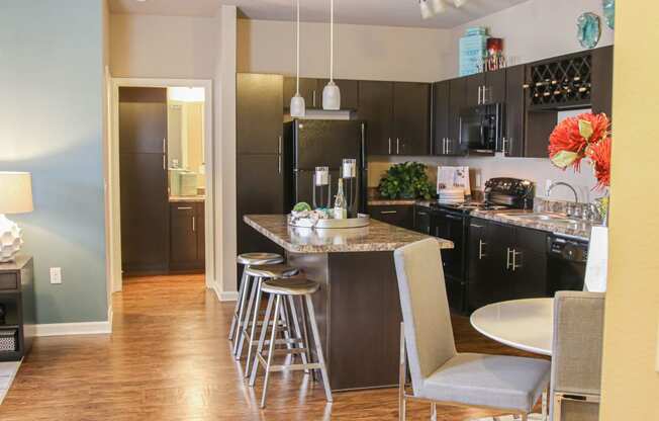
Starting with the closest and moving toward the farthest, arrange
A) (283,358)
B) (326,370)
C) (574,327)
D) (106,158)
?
(574,327) < (326,370) < (283,358) < (106,158)

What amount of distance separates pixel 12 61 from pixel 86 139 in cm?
73

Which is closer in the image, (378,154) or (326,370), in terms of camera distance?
(326,370)

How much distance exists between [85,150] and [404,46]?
358cm

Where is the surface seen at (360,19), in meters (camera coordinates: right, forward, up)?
(0.30, 6.96, 1.86)

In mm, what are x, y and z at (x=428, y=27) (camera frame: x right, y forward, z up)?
(1020, 7367, 1888)

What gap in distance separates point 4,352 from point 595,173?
12.6 feet

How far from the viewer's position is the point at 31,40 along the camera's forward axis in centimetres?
505

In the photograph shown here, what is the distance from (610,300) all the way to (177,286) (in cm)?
657

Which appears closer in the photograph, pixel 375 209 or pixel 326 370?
pixel 326 370

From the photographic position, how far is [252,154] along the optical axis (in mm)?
6578

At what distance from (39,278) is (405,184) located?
3.52m

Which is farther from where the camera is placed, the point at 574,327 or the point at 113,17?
the point at 113,17

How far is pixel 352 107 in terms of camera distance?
22.8 ft

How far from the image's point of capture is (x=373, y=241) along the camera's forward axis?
12.4 ft

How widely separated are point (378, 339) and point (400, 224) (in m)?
2.97

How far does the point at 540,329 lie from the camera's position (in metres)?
2.52

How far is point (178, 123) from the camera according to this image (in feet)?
27.9

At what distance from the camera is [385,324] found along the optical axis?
3.99m

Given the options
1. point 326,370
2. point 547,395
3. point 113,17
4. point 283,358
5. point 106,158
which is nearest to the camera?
point 547,395

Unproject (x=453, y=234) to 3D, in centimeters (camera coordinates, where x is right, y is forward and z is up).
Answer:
(106, 610, -20)

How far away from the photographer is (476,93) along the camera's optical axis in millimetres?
6270

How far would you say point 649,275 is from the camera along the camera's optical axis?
1.01m
